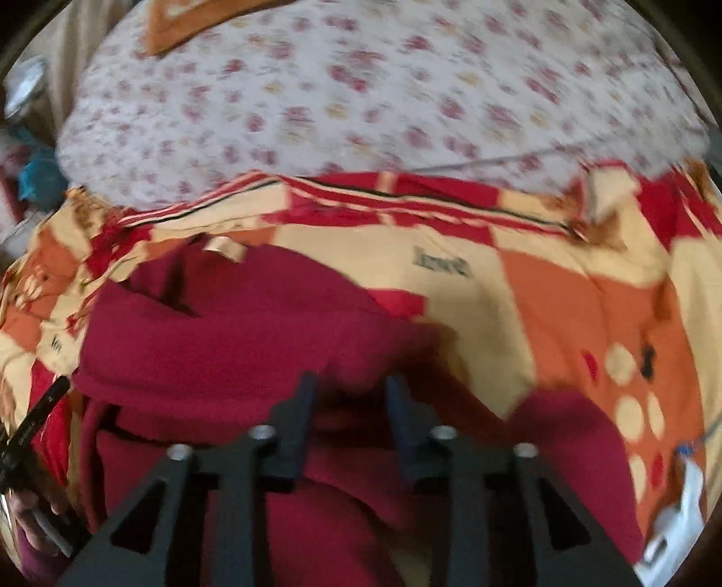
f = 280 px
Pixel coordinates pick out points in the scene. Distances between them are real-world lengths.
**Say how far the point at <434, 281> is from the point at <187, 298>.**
24.7 cm

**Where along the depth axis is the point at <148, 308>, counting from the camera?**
21.0 cm

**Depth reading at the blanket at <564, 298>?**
20.4 cm

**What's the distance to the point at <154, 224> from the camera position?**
38.5 cm

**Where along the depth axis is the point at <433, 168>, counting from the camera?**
29.0 cm

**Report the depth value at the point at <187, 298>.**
25.6 cm

